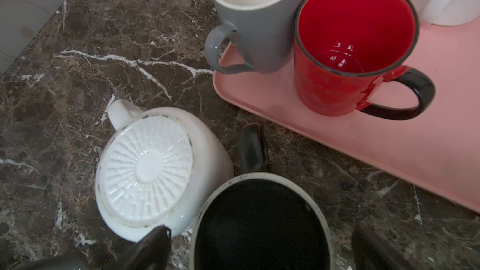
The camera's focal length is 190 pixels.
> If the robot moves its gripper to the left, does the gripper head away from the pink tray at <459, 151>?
yep
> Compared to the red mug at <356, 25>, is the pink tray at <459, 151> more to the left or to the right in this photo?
right
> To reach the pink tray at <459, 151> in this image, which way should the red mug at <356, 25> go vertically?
down
